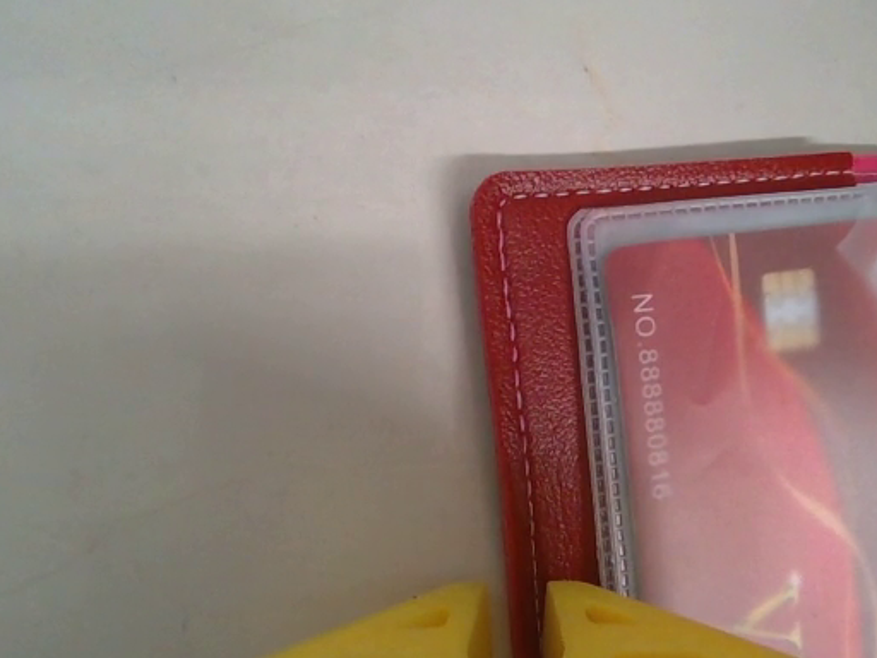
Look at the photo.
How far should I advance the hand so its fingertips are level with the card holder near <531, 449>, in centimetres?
0.6 cm
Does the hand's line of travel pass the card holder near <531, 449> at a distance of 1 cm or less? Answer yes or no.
No
